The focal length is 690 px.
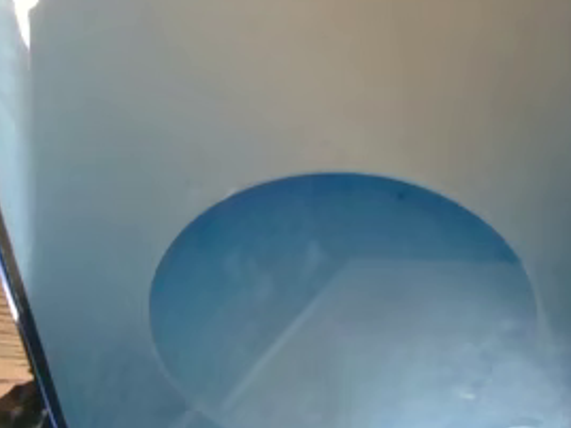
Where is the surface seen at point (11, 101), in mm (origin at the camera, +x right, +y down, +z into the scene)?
(-24, -10, 64)

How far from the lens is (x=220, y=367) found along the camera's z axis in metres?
0.080

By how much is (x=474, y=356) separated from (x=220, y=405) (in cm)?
3.0

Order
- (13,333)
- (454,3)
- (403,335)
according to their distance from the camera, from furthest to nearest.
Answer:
(13,333) > (403,335) > (454,3)

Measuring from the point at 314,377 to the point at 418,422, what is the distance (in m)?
0.014

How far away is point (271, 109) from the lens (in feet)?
0.204

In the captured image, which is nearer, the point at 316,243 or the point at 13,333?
the point at 316,243

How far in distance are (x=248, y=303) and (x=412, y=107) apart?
2.8 cm

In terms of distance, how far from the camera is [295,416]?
84 millimetres

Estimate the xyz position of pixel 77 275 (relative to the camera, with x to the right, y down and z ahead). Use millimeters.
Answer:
(-21, 6, 75)

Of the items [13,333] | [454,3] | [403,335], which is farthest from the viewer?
[13,333]

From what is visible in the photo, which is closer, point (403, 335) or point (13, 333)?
point (403, 335)

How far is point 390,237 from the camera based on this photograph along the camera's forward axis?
69 mm

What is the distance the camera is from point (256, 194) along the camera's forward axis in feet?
0.221

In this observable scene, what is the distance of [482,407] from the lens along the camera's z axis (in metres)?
0.080

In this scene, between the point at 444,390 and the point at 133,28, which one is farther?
the point at 444,390

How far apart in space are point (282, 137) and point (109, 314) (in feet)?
0.096

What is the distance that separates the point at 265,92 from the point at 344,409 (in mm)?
41

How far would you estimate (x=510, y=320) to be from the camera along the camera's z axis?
7.3 centimetres

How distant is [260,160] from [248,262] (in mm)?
12

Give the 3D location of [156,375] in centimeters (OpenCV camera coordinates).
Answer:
(-1.4, 1.8, 8.2)

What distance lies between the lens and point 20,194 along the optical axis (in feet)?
0.229

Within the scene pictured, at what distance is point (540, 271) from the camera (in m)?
0.069
